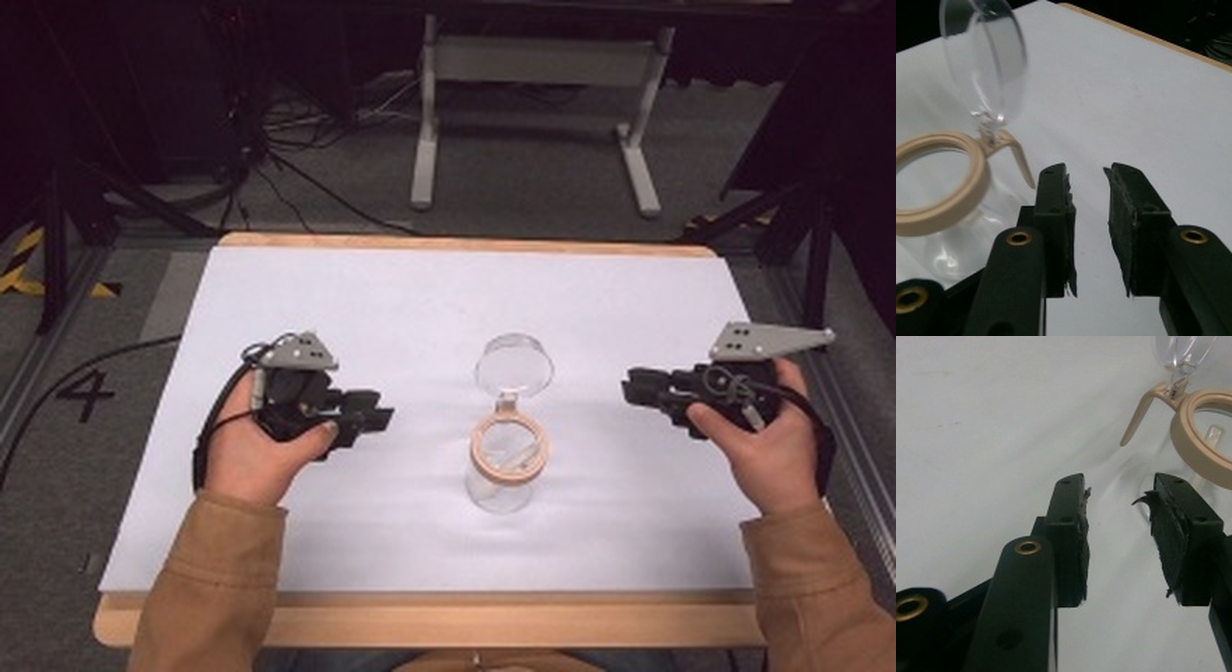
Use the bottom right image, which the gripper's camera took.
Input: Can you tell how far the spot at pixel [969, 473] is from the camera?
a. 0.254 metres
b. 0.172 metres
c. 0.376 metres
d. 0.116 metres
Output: a
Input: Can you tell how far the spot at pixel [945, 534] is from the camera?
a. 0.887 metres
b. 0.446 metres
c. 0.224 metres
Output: c
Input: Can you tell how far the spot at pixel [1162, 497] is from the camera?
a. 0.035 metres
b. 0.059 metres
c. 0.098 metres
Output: c
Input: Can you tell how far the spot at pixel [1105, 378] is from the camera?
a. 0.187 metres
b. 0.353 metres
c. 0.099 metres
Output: b
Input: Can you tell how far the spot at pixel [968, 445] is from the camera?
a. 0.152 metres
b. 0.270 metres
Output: b
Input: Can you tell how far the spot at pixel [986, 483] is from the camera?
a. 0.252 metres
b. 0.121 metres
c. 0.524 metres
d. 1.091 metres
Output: a
